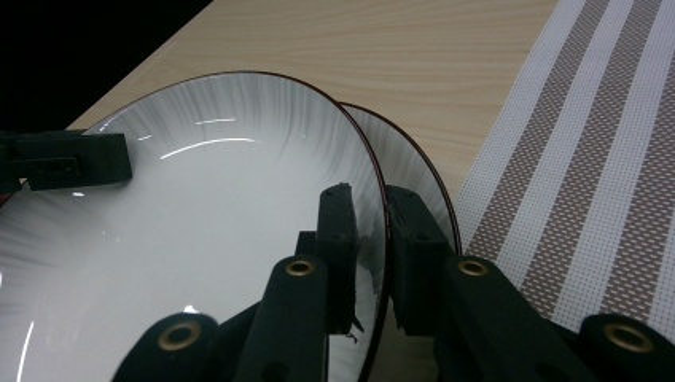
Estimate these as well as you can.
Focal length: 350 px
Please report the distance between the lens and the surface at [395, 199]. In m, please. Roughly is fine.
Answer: 0.09 metres
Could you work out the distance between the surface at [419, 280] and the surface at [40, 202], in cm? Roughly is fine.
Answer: 18 centimetres
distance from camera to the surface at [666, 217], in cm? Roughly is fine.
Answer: 12 centimetres
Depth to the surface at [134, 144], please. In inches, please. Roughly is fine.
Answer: 7 inches
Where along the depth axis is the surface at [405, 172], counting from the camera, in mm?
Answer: 118 millimetres
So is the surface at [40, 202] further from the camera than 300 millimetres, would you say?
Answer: no
